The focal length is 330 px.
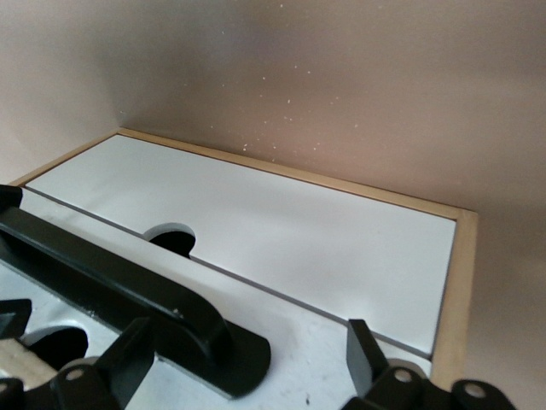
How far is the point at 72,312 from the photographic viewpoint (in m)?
0.18

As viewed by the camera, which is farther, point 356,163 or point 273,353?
point 356,163

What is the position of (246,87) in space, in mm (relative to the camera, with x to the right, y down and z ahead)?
(-21, -87, 241)

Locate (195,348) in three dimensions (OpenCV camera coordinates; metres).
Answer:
(-0.035, 0.063, 0.145)

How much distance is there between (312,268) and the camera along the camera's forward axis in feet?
0.61

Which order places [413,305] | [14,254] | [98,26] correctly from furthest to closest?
1. [98,26]
2. [14,254]
3. [413,305]

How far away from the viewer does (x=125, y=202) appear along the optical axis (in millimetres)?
244

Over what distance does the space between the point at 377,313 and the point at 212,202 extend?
0.13 meters

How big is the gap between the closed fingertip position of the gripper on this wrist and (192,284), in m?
0.04

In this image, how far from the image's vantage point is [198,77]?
0.26m

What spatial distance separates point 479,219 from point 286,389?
0.513 feet

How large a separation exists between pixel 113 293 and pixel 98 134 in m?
0.27

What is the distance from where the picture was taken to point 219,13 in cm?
21.8

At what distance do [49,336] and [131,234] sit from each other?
0.07m

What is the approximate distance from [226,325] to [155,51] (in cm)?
22.7

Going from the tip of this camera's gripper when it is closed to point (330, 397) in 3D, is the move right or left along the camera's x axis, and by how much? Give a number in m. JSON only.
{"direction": "right", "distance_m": 0.033}

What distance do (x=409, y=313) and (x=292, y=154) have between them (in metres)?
0.14

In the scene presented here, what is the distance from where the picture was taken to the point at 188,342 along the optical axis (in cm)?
14.8

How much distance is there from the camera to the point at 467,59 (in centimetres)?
16.0

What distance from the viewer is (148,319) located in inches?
5.69

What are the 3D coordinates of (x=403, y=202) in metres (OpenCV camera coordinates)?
(0.087, -0.003, 0.222)

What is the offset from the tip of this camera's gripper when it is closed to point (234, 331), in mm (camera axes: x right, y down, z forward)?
(-8, -2, -11)

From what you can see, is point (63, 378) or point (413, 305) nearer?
point (63, 378)

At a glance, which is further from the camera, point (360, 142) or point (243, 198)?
point (243, 198)

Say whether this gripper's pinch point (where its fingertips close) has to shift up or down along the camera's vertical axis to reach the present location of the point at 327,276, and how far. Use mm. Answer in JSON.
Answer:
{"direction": "up", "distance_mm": 22}

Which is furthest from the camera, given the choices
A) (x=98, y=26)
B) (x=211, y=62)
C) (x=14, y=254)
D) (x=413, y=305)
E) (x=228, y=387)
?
(x=98, y=26)

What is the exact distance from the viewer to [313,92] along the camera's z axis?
21.7cm
